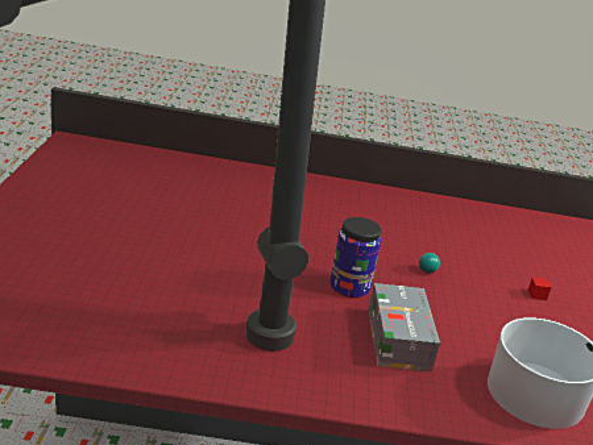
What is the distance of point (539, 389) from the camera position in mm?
1141

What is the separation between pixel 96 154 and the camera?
183.1 centimetres

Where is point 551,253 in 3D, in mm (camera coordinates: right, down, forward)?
(587, 72, 1708)

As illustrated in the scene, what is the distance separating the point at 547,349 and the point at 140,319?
70.2cm

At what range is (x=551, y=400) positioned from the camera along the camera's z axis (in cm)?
114.3

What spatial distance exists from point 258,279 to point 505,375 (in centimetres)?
49.7

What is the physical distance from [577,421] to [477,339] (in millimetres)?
239

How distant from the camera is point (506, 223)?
5.963ft

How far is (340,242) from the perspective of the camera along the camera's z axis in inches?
54.83

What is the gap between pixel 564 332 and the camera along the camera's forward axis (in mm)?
1266

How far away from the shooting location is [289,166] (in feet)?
3.63

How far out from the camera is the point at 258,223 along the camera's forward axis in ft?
5.38

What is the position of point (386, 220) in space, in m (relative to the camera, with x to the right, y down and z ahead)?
(0.210, -0.004, 1.738)
